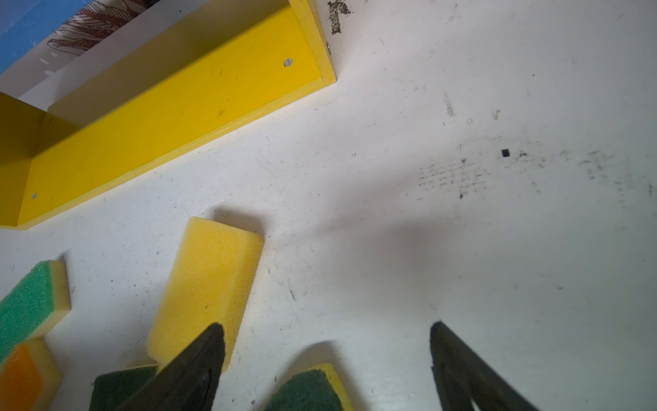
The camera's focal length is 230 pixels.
Zoomed in at the top of this image and scrolling down, which of the yellow sponge at <213, 273> or the green sponge at <115, 386> comes into view first?
Answer:
the yellow sponge
Would shifting the gripper to the right, as the camera sees it, shrink its sideways misalignment with the green sponge at <115, 386>?
Answer:
no
If this picture were rotated 90 degrees counterclockwise, which of the yellow sponge at <213, 273> or the green sponge at <115, 386> would be further left?
Answer:
the yellow sponge
